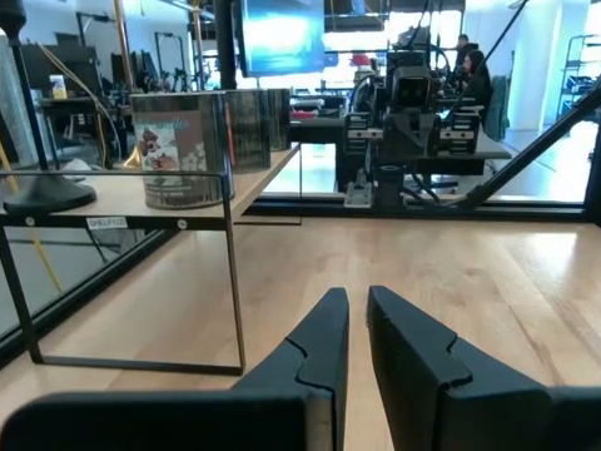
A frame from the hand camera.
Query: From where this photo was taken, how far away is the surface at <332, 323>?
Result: Its depth is about 8.1 centimeters.
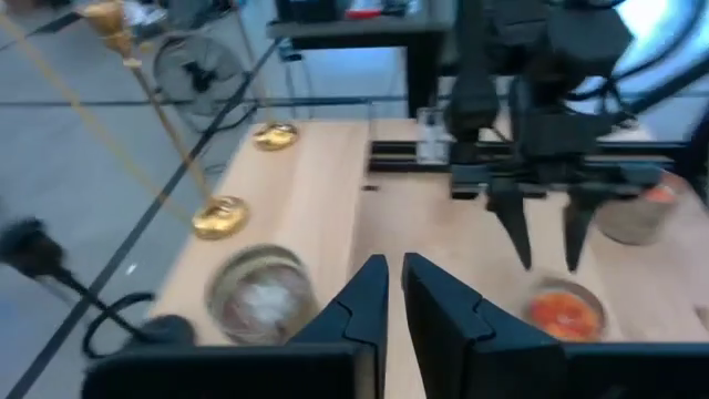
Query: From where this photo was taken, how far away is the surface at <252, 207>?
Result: Its depth is about 44.4 centimeters.
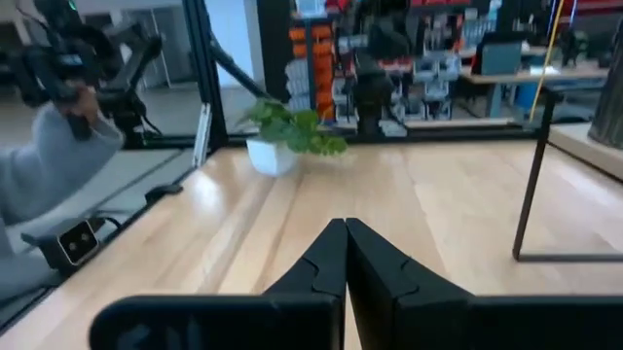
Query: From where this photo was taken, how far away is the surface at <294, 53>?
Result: Its depth is about 282.7 centimeters.
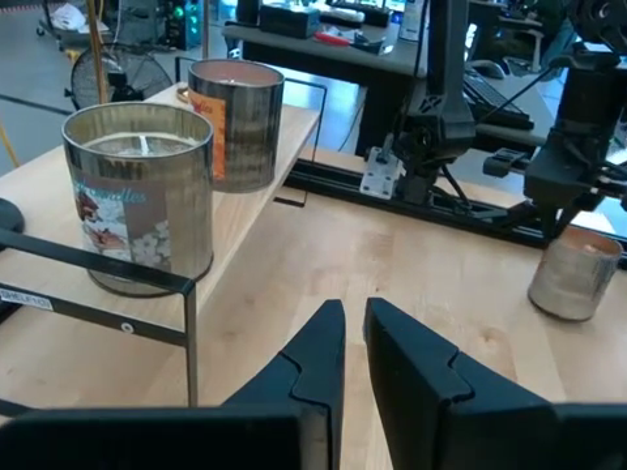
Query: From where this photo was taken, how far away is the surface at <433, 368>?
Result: Its depth is about 6.8 centimeters.
